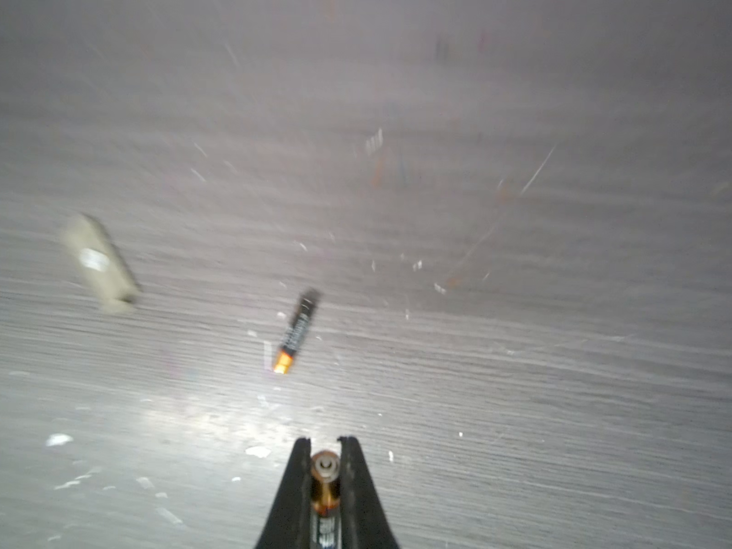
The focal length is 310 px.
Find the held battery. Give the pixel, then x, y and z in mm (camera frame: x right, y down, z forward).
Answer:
[323, 479], at (-11, 50, 79)

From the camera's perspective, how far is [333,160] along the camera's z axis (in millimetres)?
184

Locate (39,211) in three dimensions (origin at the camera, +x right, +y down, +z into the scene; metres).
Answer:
(-0.215, -0.040, 0.176)

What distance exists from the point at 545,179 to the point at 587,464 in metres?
0.154

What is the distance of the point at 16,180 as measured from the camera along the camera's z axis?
0.574ft

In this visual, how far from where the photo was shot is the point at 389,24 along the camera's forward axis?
185mm

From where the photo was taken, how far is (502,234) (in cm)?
18.9

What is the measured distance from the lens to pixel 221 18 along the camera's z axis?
0.180 m

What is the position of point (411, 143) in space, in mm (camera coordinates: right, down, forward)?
(25, -72, 186)

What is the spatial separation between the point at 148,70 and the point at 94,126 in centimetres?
4.9

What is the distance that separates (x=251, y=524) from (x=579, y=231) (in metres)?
0.256

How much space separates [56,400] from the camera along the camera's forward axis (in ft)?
0.584

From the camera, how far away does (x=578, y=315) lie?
0.628 ft

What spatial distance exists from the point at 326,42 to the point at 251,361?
7.35 inches

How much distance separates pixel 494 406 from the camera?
0.190 meters
